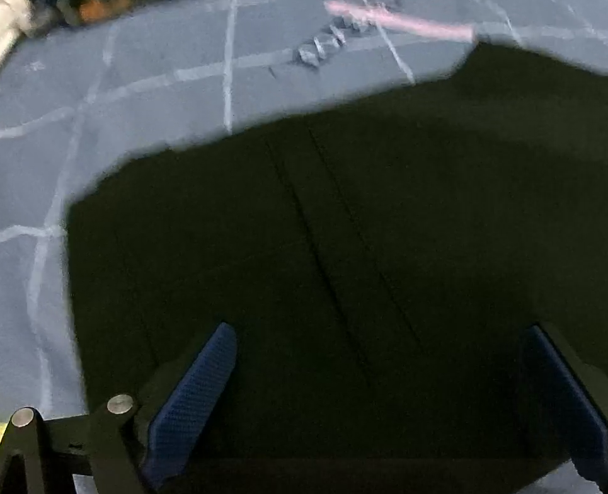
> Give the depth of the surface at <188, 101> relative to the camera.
The camera is 25 centimeters from the surface at <188, 101>.
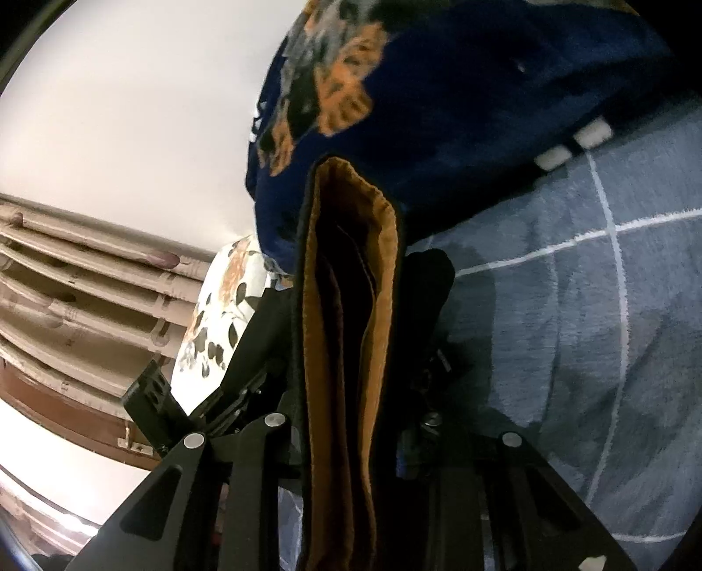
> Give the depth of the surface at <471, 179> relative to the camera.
The camera is 12 centimeters from the surface at <471, 179>.
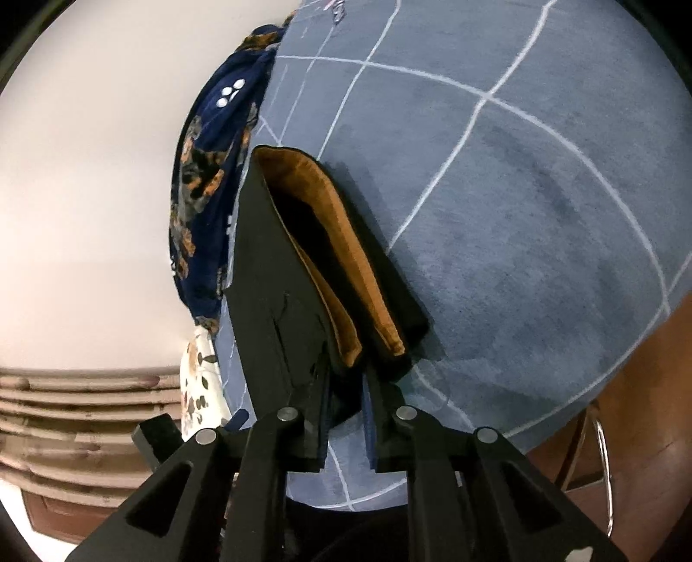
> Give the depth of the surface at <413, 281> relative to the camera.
The camera is 13 centimeters from the surface at <413, 281>.
